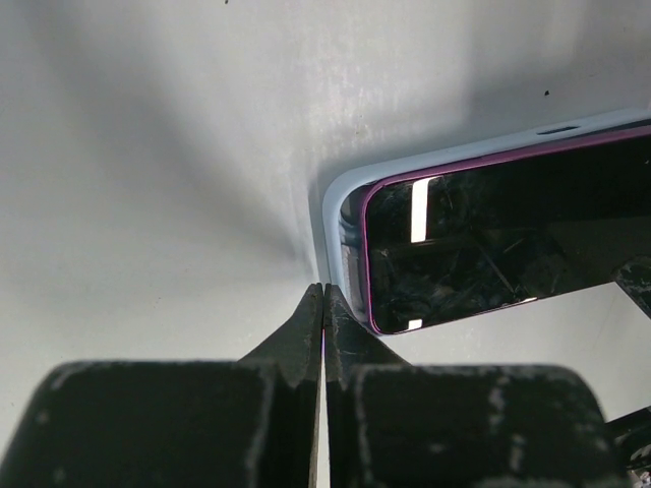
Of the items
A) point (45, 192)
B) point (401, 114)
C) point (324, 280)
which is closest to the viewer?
point (45, 192)

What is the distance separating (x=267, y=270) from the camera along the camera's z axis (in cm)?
15.0

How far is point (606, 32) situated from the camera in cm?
14.5

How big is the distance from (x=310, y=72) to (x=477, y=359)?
179 mm

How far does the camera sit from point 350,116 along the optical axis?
132 millimetres

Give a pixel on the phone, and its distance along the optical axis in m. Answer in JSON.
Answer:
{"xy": [509, 234], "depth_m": 0.152}

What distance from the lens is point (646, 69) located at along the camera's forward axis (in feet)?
0.52

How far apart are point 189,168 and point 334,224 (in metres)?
0.05

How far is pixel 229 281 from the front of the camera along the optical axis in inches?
5.82

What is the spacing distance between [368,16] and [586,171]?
99 mm

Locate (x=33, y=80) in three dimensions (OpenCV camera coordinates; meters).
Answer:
(-0.077, -0.044, 0.103)

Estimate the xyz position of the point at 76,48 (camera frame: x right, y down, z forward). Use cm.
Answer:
(-6.6, -5.2, 10.2)

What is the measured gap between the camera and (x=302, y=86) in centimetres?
12.3

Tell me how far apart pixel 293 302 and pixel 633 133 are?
0.478ft

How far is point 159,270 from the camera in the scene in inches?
5.41

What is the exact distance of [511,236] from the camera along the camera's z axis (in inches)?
6.04

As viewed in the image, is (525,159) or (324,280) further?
(324,280)
